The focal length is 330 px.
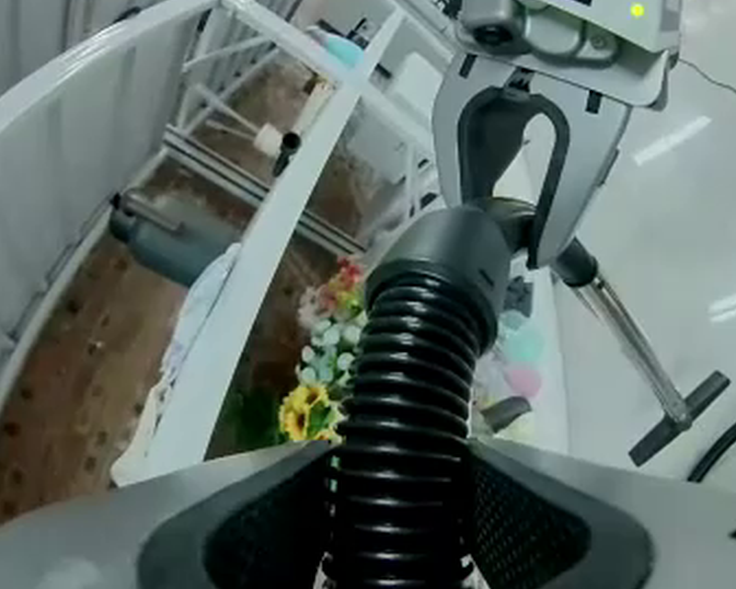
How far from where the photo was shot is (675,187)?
2.813 ft

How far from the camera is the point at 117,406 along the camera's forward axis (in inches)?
29.94

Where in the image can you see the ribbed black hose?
[404,403]

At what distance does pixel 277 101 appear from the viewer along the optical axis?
1518mm

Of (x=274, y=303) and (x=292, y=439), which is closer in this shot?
(x=292, y=439)

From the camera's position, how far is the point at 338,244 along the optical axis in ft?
4.344

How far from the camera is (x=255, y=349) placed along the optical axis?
1055 millimetres

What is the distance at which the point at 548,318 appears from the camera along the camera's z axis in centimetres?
96.0

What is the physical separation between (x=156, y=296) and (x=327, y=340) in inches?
23.22

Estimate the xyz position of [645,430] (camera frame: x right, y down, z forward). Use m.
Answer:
(0.727, 0.371, 0.683)

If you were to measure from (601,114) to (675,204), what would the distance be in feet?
3.975

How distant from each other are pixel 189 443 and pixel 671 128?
172.6 centimetres

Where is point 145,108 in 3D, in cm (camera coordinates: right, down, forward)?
(-58.6, -47.7, 70.8)

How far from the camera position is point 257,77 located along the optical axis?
149.8 cm

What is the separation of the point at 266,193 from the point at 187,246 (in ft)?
2.519

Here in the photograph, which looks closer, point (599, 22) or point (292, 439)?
point (599, 22)

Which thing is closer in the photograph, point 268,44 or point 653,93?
point 653,93

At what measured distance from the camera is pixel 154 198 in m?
0.486
